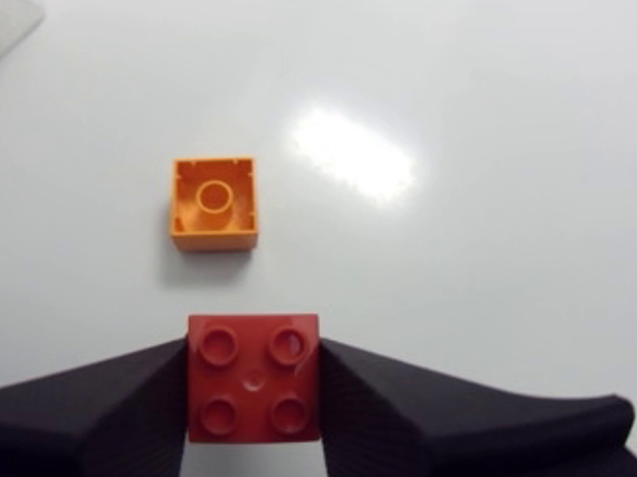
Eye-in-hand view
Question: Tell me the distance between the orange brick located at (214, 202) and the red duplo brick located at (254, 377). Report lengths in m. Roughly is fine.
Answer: The distance is about 0.08 m.

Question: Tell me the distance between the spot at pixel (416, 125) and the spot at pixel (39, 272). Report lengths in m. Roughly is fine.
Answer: The distance is about 0.19 m.

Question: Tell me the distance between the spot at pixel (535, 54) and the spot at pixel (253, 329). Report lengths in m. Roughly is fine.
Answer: The distance is about 0.26 m.

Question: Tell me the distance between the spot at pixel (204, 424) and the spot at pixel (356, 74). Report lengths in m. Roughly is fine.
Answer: The distance is about 0.18 m.

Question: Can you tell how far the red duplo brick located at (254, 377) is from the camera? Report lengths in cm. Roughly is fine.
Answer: About 10 cm.

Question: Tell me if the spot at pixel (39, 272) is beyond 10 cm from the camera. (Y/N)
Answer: Y

